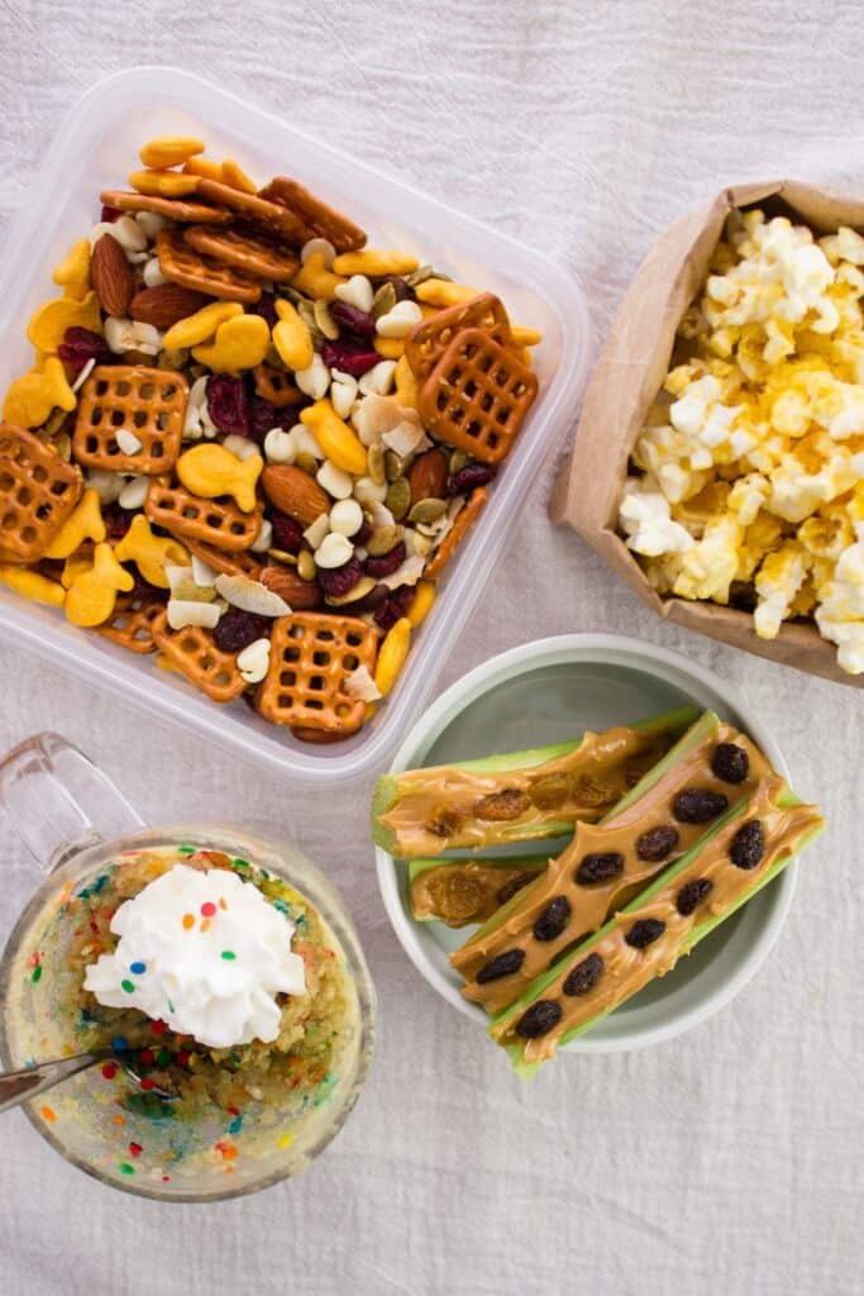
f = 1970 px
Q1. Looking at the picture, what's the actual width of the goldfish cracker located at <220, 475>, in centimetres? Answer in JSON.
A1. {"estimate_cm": 1.3}

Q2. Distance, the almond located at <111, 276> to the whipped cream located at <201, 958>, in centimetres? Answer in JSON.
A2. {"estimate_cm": 17.6}

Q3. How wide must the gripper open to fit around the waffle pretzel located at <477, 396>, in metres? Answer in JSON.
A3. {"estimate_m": 0.030}

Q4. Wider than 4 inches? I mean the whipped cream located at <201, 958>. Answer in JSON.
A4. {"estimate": false}

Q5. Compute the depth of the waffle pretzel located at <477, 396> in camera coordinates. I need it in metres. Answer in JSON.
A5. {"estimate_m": 0.504}

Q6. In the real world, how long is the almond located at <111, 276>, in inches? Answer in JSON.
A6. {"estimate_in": 0.8}

